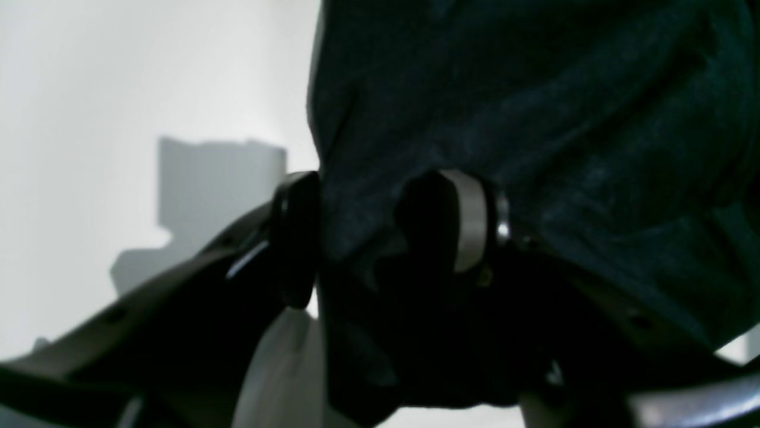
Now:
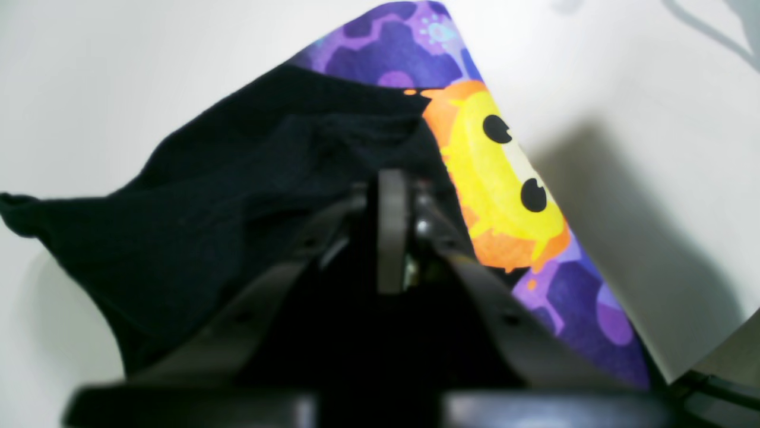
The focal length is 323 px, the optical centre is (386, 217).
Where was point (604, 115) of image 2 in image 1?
out of view
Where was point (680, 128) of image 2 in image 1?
out of view
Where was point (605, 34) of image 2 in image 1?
out of view
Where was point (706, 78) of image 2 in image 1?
out of view
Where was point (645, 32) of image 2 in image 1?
out of view
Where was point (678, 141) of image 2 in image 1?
out of view
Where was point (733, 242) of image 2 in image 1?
out of view
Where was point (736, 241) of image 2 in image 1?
out of view
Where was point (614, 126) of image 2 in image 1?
out of view
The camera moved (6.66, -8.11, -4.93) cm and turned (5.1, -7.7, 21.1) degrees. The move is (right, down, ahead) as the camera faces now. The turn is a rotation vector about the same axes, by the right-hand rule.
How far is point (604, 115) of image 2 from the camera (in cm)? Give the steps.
Match in image 1: out of view, so can't triangulate
Estimated depth ≈ 18.1 cm
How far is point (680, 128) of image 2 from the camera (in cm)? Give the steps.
Match in image 1: out of view, so can't triangulate
Estimated depth ≈ 17.8 cm
